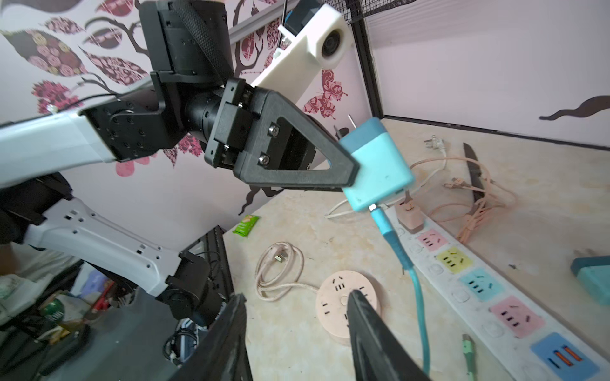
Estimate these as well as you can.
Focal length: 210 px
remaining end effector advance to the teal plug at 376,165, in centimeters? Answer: 5.6 cm
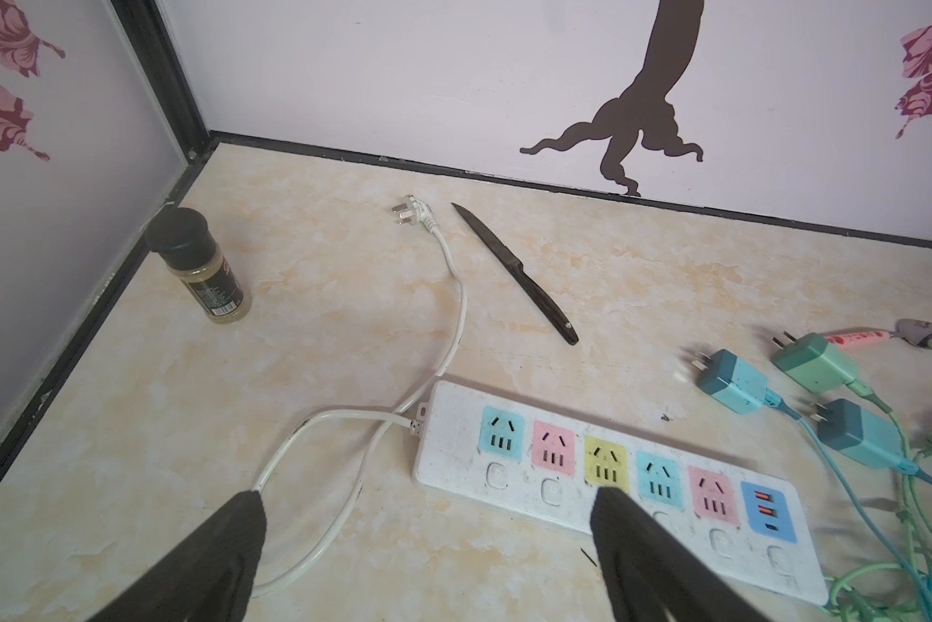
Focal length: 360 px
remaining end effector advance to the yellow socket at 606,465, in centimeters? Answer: 13.7 cm
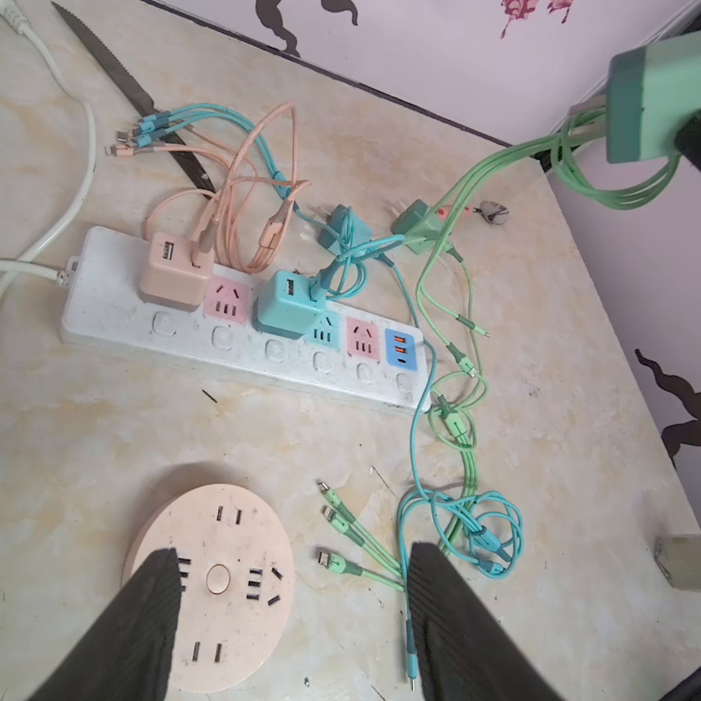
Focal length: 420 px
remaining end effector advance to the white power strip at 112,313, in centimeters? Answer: 18.8 cm
